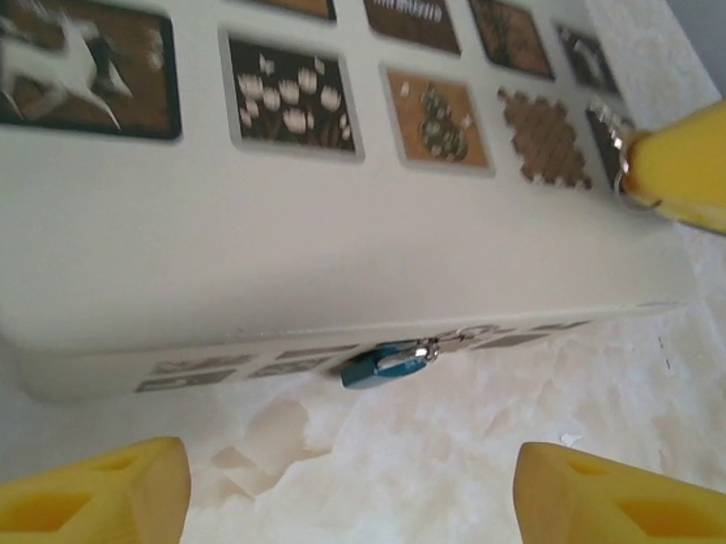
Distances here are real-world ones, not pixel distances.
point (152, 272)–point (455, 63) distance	13.1 centimeters.
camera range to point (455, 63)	18.2 centimeters.
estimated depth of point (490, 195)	16.7 centimeters.
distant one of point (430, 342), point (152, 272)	Point (430, 342).
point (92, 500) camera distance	6.7 centimeters.
